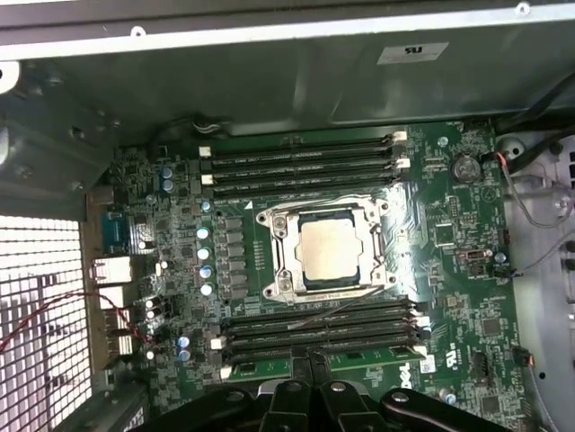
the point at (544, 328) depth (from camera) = 29 cm.
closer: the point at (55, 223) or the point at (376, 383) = The point at (55, 223).
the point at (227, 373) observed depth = 24 cm.
